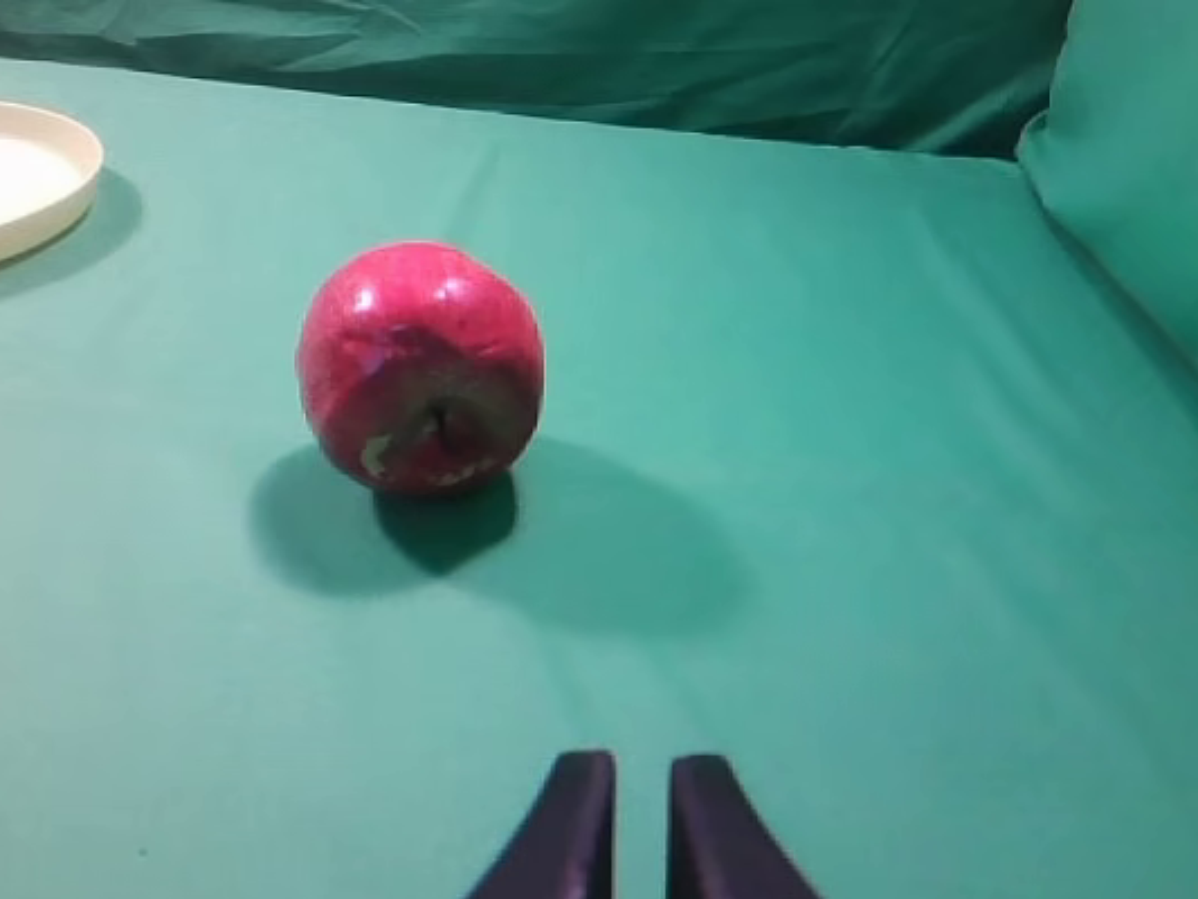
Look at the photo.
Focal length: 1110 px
**Question:** Suppose someone pokes the apple so it slides right in the picture; does it go toward the centre or away from the centre of the frame?
**Answer:** toward the centre

**Question:** Would the centre of the photo get closer to the plate at (x=10, y=169) if the plate at (x=10, y=169) were nudged slightly rightward?
**Answer:** yes

**Question:** To put the apple at the image centre by sliding the object itself, should it move left or right?
**Answer:** right

